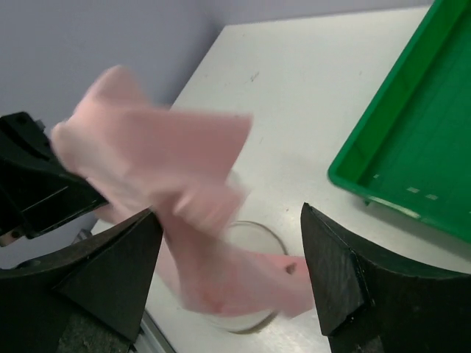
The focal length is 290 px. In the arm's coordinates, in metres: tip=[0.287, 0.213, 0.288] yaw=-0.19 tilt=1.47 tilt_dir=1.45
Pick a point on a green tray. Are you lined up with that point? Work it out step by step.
Green tray: pixel (405, 158)
Going straight down, the gripper lands at: (368, 296)
Gap right in the image ≈ 0.085 m
Gap up in the image ≈ 0.167 m
Image right, in the arm's axes = (cos(yaw), sin(yaw)) = (cos(-0.19), sin(-0.19)) = (0.982, -0.189)
Image up, in the arm's axes = (-sin(yaw), cos(yaw)) = (0.189, 0.982)
Move = gap right × image right + gap up × image up = 0.085 × (0.982, -0.189) + 0.167 × (0.189, 0.982) = (0.115, 0.148) m
Goal = tip + move = (0.287, 0.213) + (0.115, 0.148) = (0.402, 0.361) m
Distance to move = √(0.115² + 0.148²) = 0.187 m
Lined up (within 0.02 m)? 0.187 ≥ 0.02, so no
